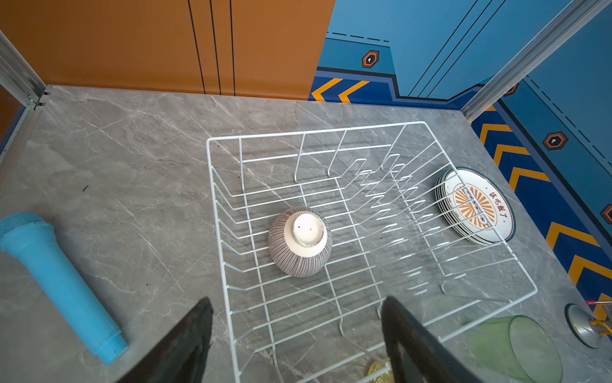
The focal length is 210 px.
[request] If the green tumbler at x=511, y=343 were dragged vertically to the bottom of the photo, would the bottom-right quarter contain it?
[reply] Yes
[request] Would the green tumbler at x=511, y=343 be on the right or left hand side of a person looking over the camera's shoulder?
[reply] Right
